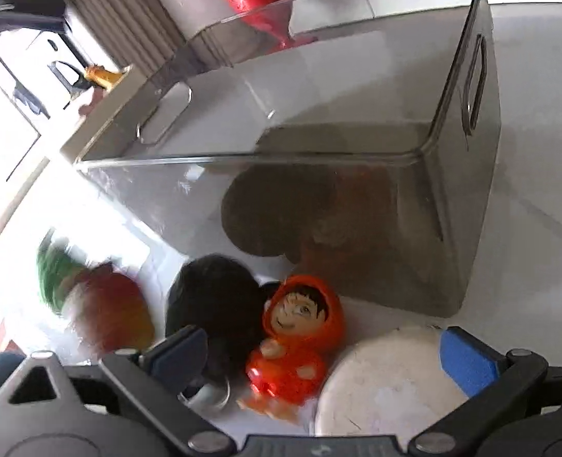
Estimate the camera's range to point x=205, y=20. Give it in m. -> Around 1.652 metres
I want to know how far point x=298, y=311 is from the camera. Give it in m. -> Around 0.236 metres
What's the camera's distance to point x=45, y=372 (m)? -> Around 0.071 metres
